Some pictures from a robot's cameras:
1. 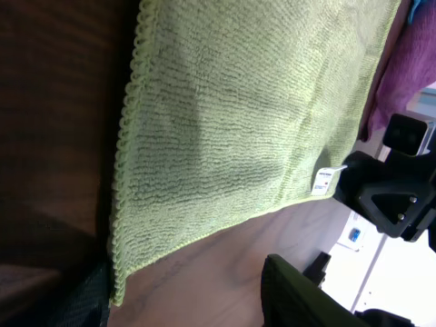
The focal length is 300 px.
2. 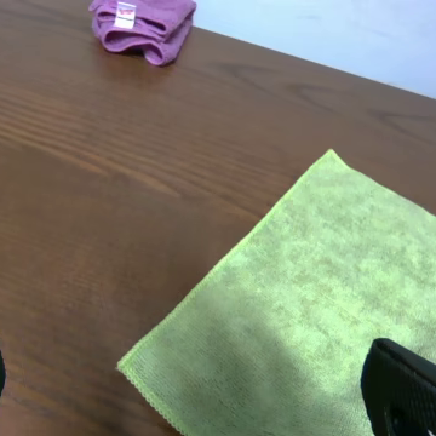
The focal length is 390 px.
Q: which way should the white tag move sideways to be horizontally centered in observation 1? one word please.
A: left
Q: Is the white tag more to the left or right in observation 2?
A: left
